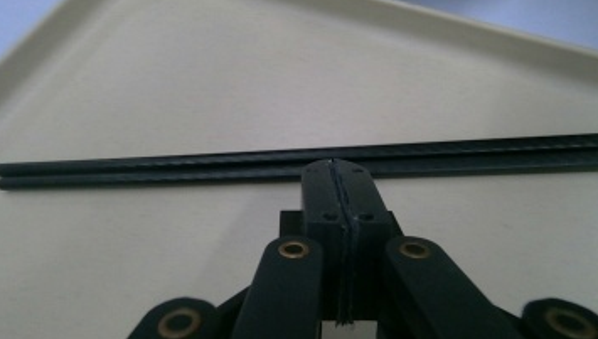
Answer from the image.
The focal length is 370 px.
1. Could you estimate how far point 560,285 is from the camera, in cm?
about 10.1 cm
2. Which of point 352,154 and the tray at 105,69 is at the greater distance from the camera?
the tray at 105,69
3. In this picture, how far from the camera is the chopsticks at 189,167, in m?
about 0.118 m
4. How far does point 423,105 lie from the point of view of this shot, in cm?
about 12.7 cm
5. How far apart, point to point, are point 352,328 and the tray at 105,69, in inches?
about 5.1 in
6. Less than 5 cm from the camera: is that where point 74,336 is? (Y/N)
N
